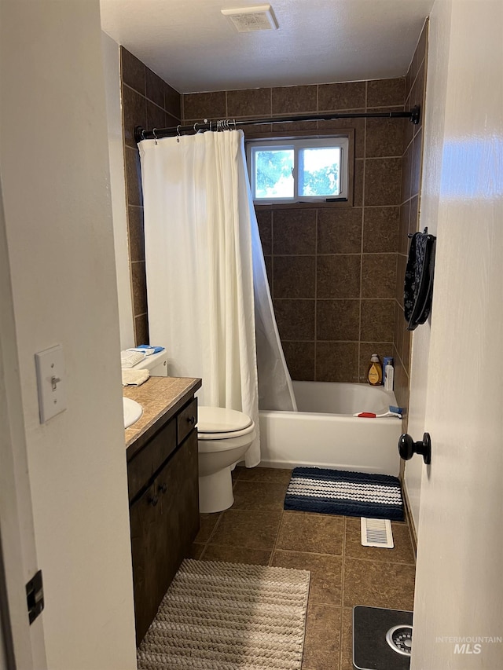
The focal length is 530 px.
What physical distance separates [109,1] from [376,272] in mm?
2257

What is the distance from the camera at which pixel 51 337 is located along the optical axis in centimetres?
88

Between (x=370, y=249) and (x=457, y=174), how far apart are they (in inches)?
105

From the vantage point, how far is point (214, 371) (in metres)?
3.04

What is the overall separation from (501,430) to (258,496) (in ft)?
7.93

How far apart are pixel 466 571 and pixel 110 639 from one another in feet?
2.45

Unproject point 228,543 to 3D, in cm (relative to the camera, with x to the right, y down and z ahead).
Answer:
(-11, 99, 250)

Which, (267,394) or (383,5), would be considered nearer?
(383,5)

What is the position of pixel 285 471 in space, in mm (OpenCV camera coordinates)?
(210, 842, 3244)

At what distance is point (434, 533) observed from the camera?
1122 millimetres

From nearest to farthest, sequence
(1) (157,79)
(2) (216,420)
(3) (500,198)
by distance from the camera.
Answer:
(3) (500,198)
(2) (216,420)
(1) (157,79)

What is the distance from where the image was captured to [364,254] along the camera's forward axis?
3.64 metres

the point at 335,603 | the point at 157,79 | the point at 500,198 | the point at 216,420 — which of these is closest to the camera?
the point at 500,198

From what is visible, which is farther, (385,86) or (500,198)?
(385,86)

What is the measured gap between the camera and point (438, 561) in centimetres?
106

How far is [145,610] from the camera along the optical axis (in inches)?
72.9

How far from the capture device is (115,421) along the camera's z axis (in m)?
1.13

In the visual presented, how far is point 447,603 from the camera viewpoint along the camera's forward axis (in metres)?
0.96

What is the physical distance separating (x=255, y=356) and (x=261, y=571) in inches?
46.5

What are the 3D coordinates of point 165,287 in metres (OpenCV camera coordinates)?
(-0.50, -0.28, 3.07)

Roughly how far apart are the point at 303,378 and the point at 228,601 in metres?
2.01

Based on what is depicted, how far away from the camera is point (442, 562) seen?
40.3 inches

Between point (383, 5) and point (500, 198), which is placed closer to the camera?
point (500, 198)
